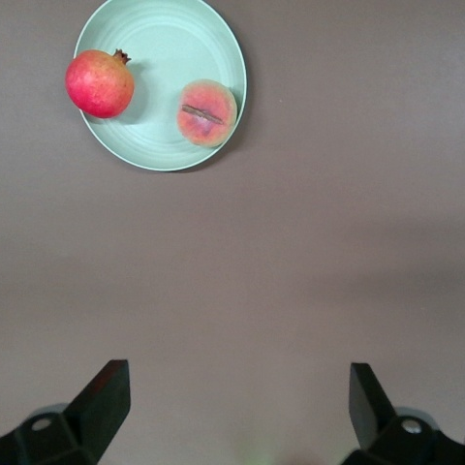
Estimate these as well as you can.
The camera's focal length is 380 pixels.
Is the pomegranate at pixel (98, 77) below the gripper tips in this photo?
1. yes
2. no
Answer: 2
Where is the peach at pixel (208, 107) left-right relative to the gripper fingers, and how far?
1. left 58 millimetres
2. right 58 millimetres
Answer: 1
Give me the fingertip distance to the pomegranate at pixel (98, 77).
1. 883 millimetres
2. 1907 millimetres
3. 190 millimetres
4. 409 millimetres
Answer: 4
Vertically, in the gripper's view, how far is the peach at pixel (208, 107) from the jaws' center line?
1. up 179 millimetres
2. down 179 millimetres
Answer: 1
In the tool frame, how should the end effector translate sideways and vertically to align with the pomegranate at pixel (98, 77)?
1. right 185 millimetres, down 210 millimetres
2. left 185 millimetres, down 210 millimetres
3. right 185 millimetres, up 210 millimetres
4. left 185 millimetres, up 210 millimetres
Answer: 4
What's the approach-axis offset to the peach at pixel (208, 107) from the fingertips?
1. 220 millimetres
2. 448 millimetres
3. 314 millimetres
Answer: 3
